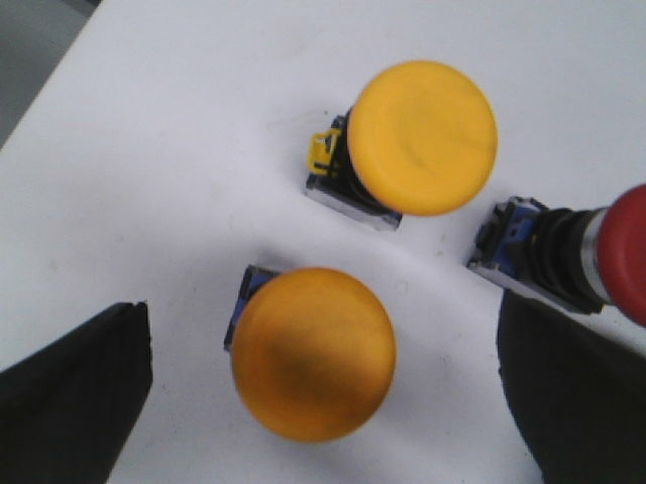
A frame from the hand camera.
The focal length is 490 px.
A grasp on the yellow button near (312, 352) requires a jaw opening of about 0.039 m.
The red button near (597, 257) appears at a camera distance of 0.132 m.
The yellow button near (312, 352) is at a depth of 0.113 m.
